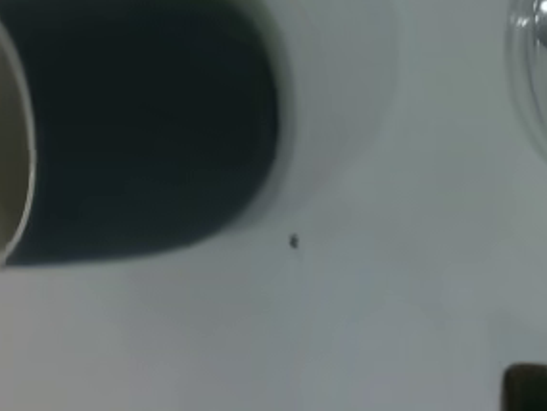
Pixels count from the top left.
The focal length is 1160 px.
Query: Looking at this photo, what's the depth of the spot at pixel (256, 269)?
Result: 39.5 centimetres.
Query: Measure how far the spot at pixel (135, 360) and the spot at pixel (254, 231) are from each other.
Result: 9.5 centimetres.
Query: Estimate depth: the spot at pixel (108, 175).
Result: 32.8 centimetres.
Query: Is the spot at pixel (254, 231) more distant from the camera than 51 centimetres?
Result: No.
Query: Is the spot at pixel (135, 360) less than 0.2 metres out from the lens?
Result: No.
